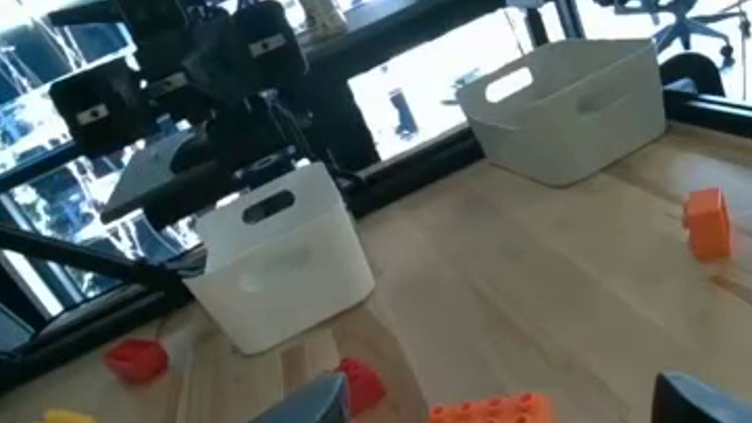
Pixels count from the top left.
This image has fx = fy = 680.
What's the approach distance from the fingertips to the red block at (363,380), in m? 0.276 m
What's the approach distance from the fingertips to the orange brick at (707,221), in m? 0.297 m
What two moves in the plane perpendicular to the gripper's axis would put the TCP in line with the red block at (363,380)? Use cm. Left by 6.0 cm / down by 14.6 cm
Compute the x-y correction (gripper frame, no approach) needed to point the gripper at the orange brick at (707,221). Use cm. Right by 14.8 cm / down by 5.1 cm
